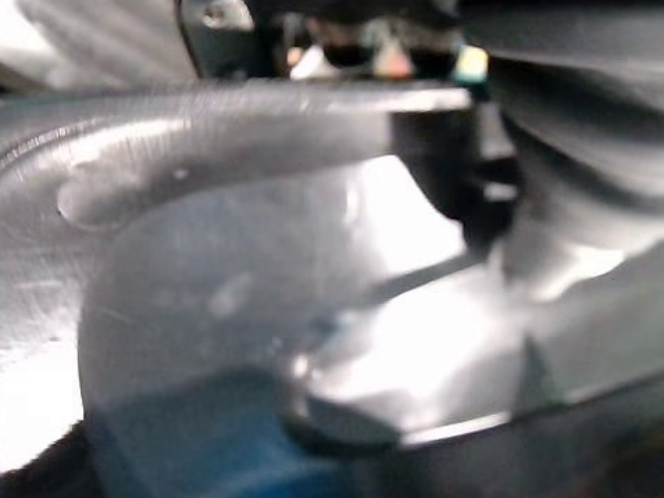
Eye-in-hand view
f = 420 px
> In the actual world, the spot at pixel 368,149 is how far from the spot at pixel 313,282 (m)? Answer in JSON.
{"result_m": 0.039}
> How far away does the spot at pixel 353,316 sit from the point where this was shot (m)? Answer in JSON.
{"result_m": 0.113}
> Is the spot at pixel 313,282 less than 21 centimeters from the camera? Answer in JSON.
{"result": true}
